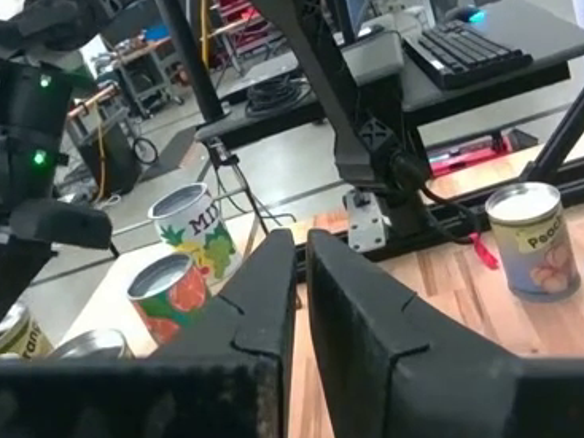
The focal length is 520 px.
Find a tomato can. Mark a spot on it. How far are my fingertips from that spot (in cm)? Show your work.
Where the fingertips would meet: at (300, 251), depth ≈ 11.0 cm
Tomato can: at (169, 292), depth ≈ 41.0 cm
Ahead = object depth − fingertip depth = 41.0 − 11.0 = 30.0 cm
Right of the fingertips ≈ -7.6 cm
Down from the fingertips ≈ 8.5 cm
Total distance = √(ahead² + right² + down²) = √(30.0² + (-7.6)² + 8.5²) = 32.1 cm
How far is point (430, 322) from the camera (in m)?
0.066
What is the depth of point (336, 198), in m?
2.832
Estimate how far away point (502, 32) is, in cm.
109.6
